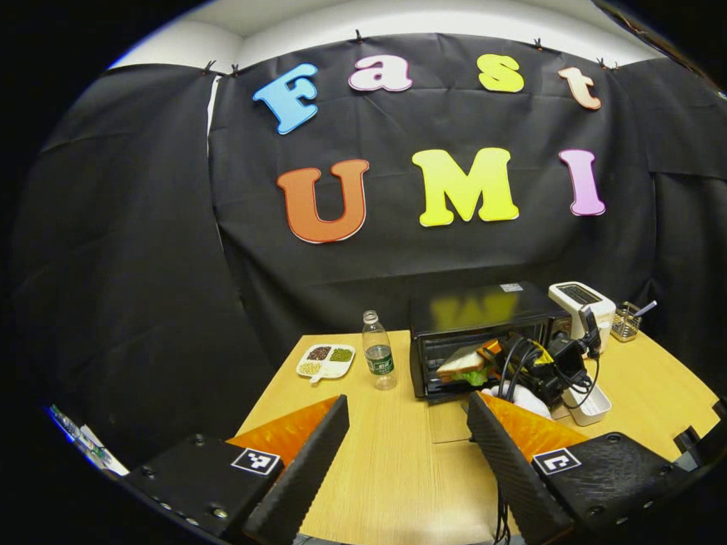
<question>what is distance of pixel 355,320 to the camera</question>
<answer>88.3 centimeters</answer>
<question>Pick the farther one: pixel 507,228 or pixel 241,260.</question>
<answer>pixel 241,260</answer>
<question>How much distance separates the camera from pixel 187,341?</question>
<answer>69.1 centimeters</answer>
